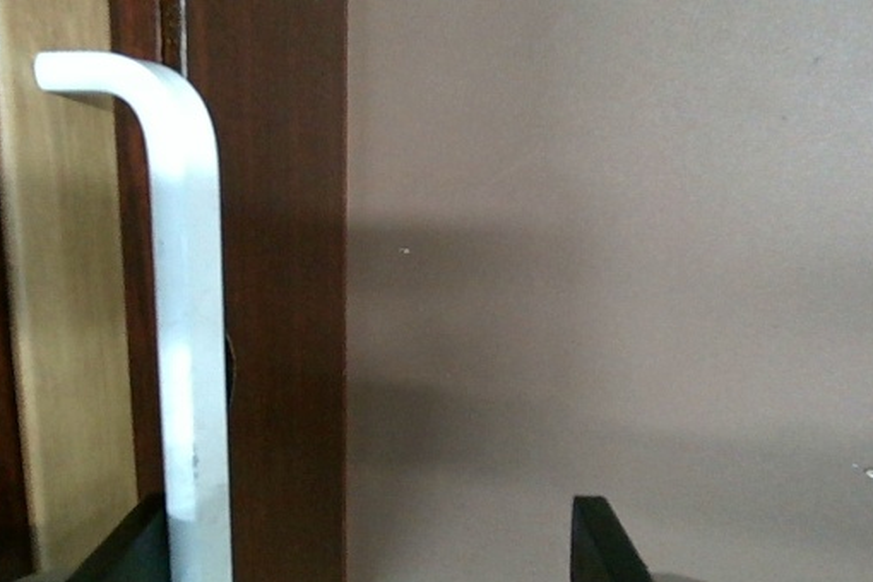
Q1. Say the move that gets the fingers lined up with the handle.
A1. Lining the jaws up with the handle requires a translation of 3.4 cm left and 9.3 cm up.

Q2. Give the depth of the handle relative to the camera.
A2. The handle lies at roughly 12.3 cm from the camera.

